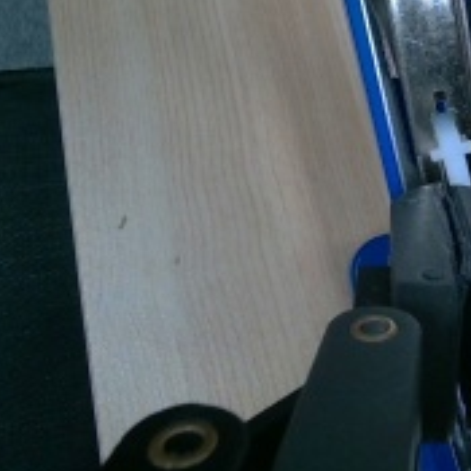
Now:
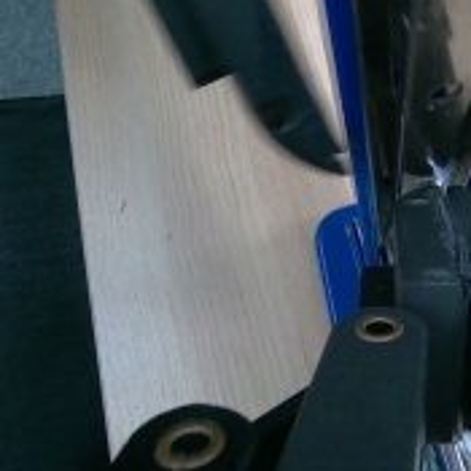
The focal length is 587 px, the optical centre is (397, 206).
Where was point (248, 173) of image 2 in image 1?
[270, 183]
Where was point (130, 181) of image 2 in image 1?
[131, 189]
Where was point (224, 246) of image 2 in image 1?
[241, 270]
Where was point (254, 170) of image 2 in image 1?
[276, 180]
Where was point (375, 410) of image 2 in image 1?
on the gripper
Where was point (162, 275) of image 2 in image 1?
[168, 304]
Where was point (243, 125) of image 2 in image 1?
[264, 124]
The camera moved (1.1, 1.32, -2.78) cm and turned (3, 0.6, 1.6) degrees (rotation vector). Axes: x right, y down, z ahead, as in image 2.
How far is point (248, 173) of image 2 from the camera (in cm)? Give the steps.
Same point in image 1: (270, 183)
Lens distortion: small
With the camera's turn undone = (270, 183) rotated by (-3, -0.6, -1.6) degrees = (263, 217)
Disparity in y = 217 - 173 = 44 px
Pixels from centre = 217 - 206 = 11 px
Depth = (focal length * move down - pixels from centre * move ahead) / disparity = (587 * 1.32 - 11 * (-2.78)) / 44 = (774.84 - (-30.58)) / 44 = 805.42 / 44 = 18.3 cm
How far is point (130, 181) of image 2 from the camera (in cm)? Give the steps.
Same point in image 1: (131, 189)
Lens distortion: small
With the camera's turn undone = (131, 189) rotated by (-3, -0.6, -1.6) degrees = (124, 227)
Disparity in y = 227 - 181 = 46 px
Pixels from centre = 227 - 206 = 21 px
Depth = (focal length * move down - pixels from centre * move ahead) / disparity = (587 * 1.32 - 21 * (-2.78)) / 46 = (774.84 - (-58.38)) / 46 = 833.22 / 46 = 18.1 cm
